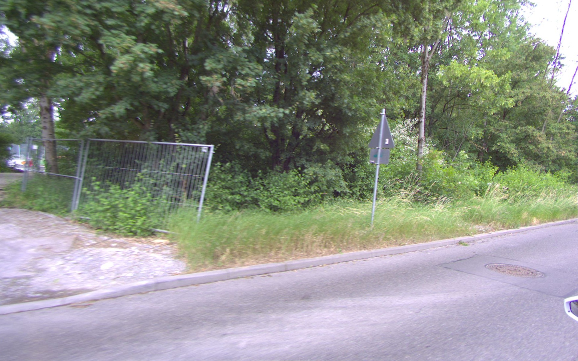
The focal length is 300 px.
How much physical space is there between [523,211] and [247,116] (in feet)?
33.6

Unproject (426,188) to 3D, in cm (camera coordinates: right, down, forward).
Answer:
(500, 22, 1093)

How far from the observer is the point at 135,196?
6501mm

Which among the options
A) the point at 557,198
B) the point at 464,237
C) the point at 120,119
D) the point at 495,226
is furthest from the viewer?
the point at 557,198

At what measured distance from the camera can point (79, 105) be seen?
6982 mm

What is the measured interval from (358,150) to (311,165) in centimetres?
361

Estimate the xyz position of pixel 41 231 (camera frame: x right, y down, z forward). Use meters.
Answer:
(-4.51, 0.85, 5.35)

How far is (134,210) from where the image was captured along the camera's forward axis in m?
6.35

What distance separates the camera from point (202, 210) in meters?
6.02

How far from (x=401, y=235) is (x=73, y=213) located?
7669 millimetres

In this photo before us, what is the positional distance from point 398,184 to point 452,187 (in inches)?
93.8

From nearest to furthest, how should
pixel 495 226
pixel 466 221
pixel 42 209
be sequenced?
pixel 42 209 < pixel 466 221 < pixel 495 226

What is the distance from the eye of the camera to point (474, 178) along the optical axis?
13.5m

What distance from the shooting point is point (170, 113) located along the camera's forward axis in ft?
23.3

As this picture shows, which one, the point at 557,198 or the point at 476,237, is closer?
the point at 476,237

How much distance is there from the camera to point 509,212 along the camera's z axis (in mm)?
10065

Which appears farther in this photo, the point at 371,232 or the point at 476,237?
the point at 476,237

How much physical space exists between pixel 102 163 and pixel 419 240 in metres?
11.0

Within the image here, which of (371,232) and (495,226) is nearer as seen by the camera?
(371,232)

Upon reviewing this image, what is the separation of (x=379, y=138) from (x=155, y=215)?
5192 mm

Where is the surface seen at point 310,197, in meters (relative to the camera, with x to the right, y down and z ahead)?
(0.58, 0.42, 8.88)

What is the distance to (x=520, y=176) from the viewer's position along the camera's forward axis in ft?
46.3

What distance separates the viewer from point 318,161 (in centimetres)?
839
